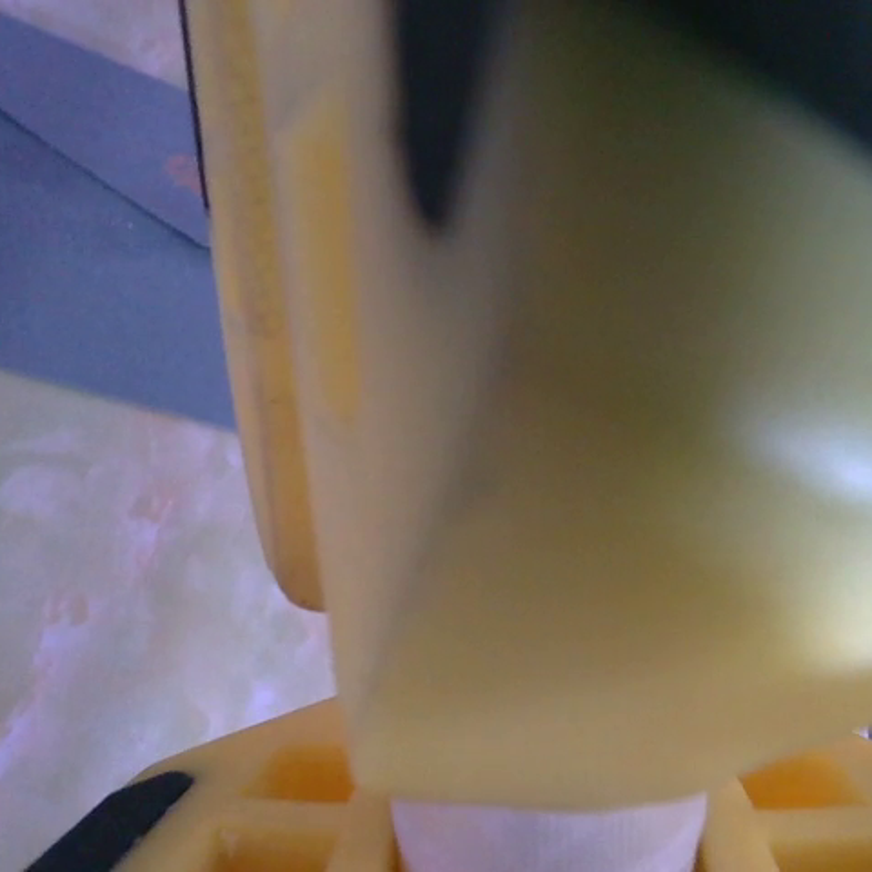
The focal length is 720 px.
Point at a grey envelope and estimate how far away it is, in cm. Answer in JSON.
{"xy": [68, 273], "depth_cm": 19.6}
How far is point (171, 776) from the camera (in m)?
0.06
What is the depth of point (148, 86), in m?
0.23
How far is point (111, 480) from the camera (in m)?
0.18
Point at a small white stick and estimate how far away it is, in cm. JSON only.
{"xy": [549, 832], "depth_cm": 4.9}
